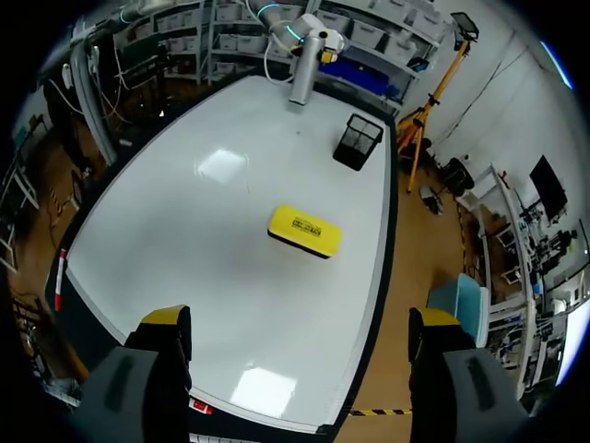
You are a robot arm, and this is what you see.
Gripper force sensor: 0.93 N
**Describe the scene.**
A white board with a dark border fills the middle of the view, holding a yellow block-shaped eraser and a black mesh holder. A robot arm stands at its far end, in front of shelves full of bins. The room around it looks like a workshop or lab, with a brown floor and equipment along the right side.

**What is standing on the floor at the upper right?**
It is a yellow-orange tripod with a dark lamp-like head on top.

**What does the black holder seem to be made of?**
Black mesh, probably metal

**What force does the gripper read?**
0.93 N

